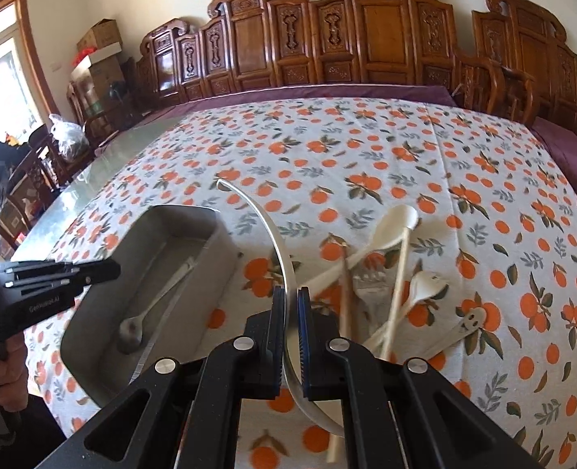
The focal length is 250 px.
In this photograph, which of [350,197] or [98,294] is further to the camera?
[350,197]

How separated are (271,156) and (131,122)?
169.2 centimetres

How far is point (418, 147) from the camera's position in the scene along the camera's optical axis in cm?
34.4

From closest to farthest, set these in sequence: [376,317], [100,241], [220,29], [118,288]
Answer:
[376,317], [118,288], [100,241], [220,29]

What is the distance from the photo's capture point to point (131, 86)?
144.9 cm

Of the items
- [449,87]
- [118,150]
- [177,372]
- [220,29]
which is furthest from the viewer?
[220,29]

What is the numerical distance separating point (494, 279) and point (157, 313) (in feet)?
1.111

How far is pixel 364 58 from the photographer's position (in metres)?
0.926

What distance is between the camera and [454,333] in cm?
15.8

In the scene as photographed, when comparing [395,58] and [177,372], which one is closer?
[177,372]

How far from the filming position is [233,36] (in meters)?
1.068

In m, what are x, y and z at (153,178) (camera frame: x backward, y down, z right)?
(-0.436, -0.109, -0.266)

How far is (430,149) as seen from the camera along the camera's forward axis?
337mm

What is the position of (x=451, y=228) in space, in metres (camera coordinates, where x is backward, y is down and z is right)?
(-0.230, -0.006, 0.175)

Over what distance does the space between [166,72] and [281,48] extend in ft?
2.972

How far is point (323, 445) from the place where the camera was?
0.416 ft

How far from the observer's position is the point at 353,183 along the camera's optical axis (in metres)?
0.308

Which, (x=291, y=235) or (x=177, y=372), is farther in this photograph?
(x=291, y=235)

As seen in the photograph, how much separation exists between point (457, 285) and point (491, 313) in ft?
0.145

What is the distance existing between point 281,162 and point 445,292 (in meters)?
0.290

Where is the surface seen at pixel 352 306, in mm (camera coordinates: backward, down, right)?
(-185, 56, 49)

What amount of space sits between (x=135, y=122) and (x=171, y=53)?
55.2 cm

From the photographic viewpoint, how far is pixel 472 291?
17.7 cm
